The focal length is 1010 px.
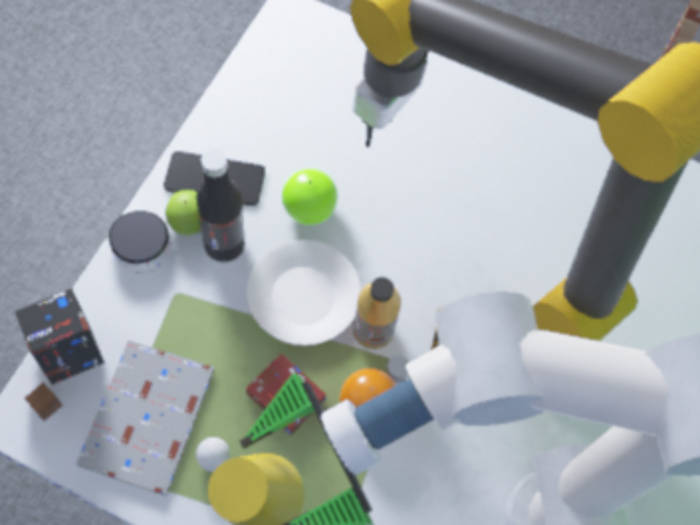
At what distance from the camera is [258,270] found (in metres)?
1.398

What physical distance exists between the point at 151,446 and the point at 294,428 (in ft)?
0.612

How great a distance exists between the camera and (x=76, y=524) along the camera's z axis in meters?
2.018

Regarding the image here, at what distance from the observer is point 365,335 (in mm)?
1340

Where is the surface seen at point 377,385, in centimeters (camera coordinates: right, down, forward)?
(3.5, 15.6, 128.1)

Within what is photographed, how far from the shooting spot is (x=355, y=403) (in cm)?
127.6

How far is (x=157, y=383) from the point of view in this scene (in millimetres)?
1325

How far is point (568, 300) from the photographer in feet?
3.954

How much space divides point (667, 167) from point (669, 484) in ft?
1.910

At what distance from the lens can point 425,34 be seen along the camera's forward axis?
3.534 ft

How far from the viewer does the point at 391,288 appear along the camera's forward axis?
4.132ft

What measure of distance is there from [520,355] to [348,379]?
1.489ft

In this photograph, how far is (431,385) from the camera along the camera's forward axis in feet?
2.937

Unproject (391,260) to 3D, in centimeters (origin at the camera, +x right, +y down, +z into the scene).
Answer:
(5.9, -0.3, 143.6)

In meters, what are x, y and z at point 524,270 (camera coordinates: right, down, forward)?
(0.246, 0.012, 1.442)
